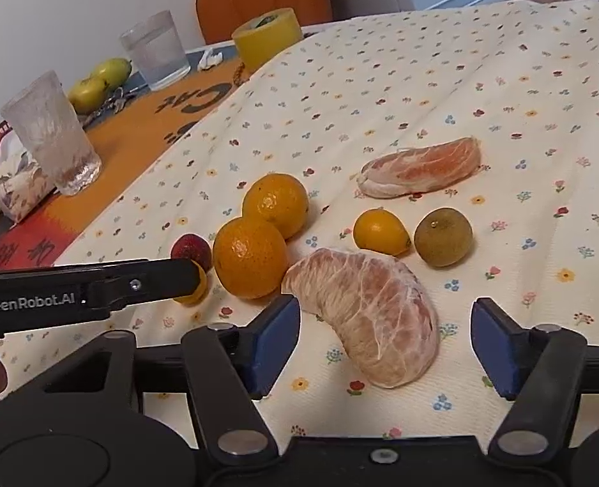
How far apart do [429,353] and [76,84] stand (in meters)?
0.767

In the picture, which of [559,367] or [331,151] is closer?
[559,367]

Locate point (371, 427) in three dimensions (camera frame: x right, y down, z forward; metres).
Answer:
(0.026, 0.072, 0.175)

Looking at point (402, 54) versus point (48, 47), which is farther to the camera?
point (48, 47)

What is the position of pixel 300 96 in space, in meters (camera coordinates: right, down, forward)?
(-0.001, -0.134, 0.424)

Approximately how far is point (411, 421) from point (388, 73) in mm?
311

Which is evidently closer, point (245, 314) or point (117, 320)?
point (245, 314)

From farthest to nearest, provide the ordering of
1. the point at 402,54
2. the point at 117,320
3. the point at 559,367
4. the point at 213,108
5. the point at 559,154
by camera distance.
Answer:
the point at 213,108 → the point at 402,54 → the point at 117,320 → the point at 559,154 → the point at 559,367

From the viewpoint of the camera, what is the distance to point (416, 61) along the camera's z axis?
391mm

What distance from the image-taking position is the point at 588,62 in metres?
0.281

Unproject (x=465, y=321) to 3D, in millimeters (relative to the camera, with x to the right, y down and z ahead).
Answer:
(69, 34, 191)

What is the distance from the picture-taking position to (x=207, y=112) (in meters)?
0.502

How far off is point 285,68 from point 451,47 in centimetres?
16.6

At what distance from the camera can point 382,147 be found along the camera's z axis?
30.9cm

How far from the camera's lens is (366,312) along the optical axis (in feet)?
0.652

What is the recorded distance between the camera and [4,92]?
3.445 feet

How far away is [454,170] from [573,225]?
7.7 centimetres

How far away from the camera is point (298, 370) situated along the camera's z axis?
21.0cm

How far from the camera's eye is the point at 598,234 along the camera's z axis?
186 mm

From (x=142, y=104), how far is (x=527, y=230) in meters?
0.590

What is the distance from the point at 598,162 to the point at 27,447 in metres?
0.260

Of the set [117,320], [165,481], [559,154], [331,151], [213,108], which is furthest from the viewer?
[213,108]

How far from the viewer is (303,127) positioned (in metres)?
0.375
